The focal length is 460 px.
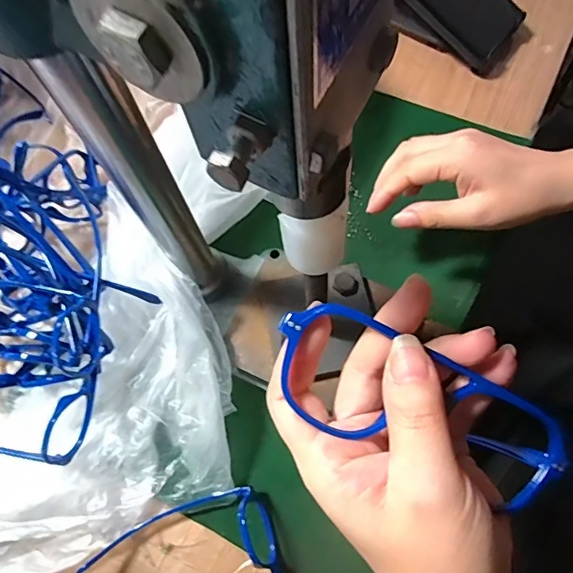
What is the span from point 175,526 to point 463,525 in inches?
10.39

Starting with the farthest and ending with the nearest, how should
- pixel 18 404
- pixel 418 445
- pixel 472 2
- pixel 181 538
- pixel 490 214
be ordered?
pixel 472 2 → pixel 18 404 → pixel 181 538 → pixel 490 214 → pixel 418 445

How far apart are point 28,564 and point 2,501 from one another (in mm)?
51

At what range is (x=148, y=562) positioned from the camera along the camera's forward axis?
0.326m

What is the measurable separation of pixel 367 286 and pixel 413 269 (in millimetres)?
62

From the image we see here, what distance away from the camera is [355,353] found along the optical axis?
0.182 meters

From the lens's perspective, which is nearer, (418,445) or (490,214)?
(418,445)

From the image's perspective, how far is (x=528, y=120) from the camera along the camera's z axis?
0.442 metres

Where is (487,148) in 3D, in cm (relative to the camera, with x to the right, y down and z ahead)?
(12.5, -8.4, 29.3)

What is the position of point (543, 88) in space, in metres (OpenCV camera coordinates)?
(0.250, -0.190, 0.464)

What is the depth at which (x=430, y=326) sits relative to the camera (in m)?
0.373

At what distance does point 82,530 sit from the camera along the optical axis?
0.317 m

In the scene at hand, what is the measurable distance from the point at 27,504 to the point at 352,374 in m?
0.279

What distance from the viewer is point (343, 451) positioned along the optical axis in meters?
0.163

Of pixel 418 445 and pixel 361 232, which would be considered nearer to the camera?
pixel 418 445

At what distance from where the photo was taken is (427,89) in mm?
464

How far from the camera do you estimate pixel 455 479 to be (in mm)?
143

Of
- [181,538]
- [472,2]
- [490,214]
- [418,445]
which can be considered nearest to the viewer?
[418,445]

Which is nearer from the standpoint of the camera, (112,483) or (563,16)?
(112,483)

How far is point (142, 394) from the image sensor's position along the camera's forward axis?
342 mm

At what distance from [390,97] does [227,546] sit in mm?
427

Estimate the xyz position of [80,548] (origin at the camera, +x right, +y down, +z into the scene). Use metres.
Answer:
(-0.148, 0.189, 0.315)
